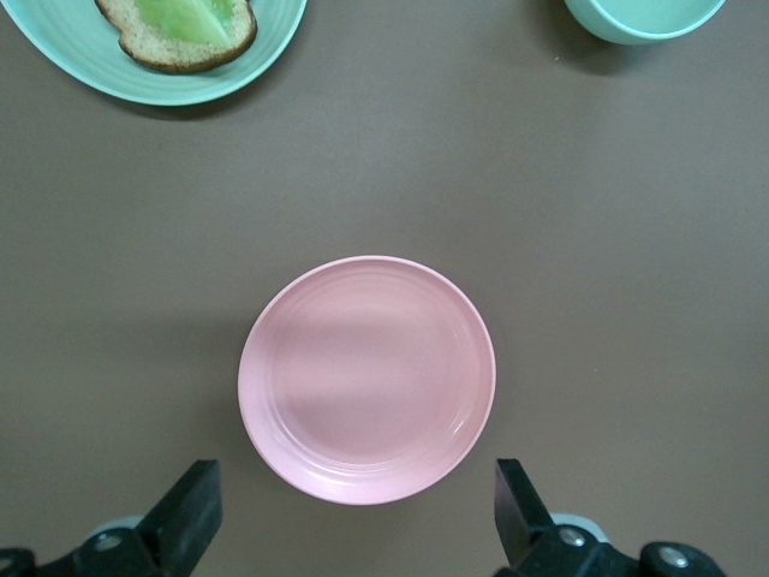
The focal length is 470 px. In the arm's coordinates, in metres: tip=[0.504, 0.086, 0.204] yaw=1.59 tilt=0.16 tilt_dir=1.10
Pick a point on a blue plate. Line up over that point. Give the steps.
Blue plate: pixel (70, 30)
Spot straight below the gripper: (337, 330)
Offset right in the picture ≈ -0.171 m
Offset up in the picture ≈ 0.215 m
Picture right, in the arm's axes = (cos(yaw), sin(yaw)) = (cos(1.59), sin(1.59)) = (-0.019, 1.000)
Picture up, in the arm's axes = (-sin(yaw), cos(yaw)) = (-1.000, -0.019)
Move = offset right · picture right + offset up · picture up = -0.171 · (-0.019, 1.000) + 0.215 · (-1.000, -0.019) = (-0.212, -0.175) m
New position = tip + move = (0.504, 0.086) + (-0.212, -0.175) = (0.292, -0.089) m
Distance to move = √((-0.212)² + (-0.175)²) = 0.275 m
Lined up before the move (within 0.02 m)? 0.275 ≥ 0.02, so no
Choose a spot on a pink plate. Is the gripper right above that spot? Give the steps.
Pink plate: pixel (367, 375)
Spot straight below the gripper: (337, 330)
Offset right in the picture ≈ 0.022 m
Offset up in the picture ≈ -0.039 m
Picture right, in the arm's axes = (cos(yaw), sin(yaw)) = (cos(1.59), sin(1.59)) = (-0.019, 1.000)
Picture up, in the arm's axes = (-sin(yaw), cos(yaw)) = (-1.000, -0.019)
Move = offset right · picture right + offset up · picture up = 0.022 · (-0.019, 1.000) + (-0.039) · (-1.000, -0.019) = (0.039, 0.023) m
New position = tip + move = (0.504, 0.086) + (0.039, 0.023) = (0.543, 0.109) m
Distance to move = √(0.039² + 0.023²) = 0.045 m
Lined up (within 0.02 m)? 0.045 ≥ 0.02, so no
